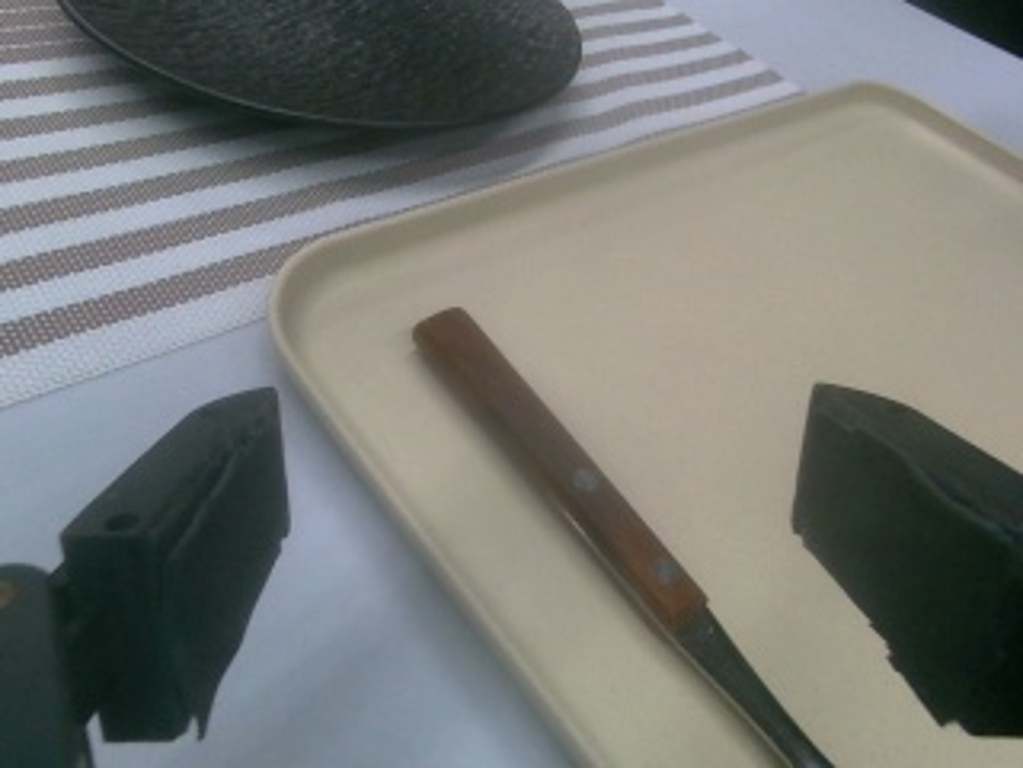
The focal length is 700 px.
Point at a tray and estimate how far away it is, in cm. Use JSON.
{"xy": [819, 241], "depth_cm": 27.7}
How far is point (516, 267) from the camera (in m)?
0.23
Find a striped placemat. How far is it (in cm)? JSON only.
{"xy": [55, 216], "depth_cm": 20.2}
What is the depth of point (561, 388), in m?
0.20
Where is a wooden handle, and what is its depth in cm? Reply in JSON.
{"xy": [455, 344], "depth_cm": 18.6}
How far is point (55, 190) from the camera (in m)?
0.21
